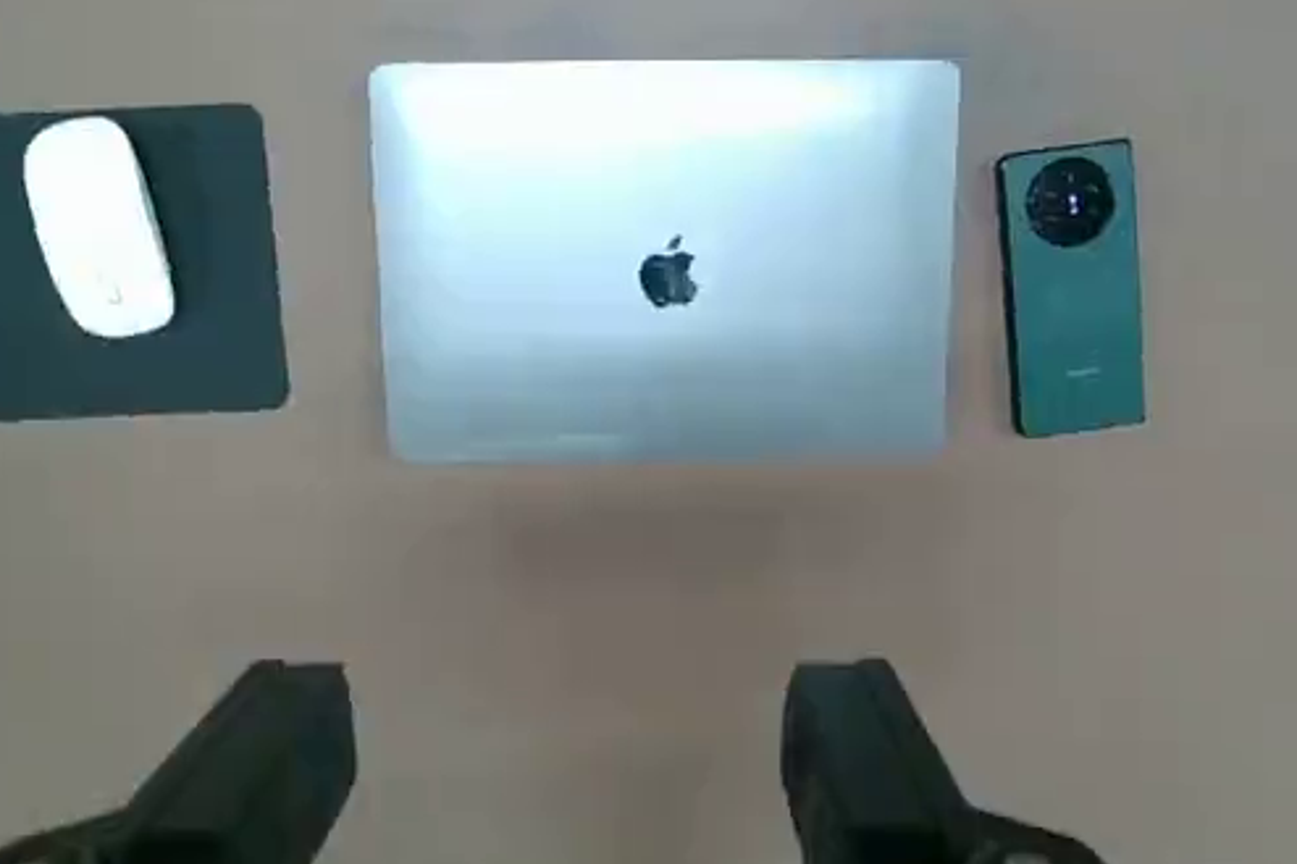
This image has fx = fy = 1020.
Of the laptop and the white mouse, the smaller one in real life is the white mouse.
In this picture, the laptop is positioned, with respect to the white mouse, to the right.
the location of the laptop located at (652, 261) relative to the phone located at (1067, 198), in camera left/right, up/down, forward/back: 22.1 cm left, 3.4 cm down and 0.2 cm forward
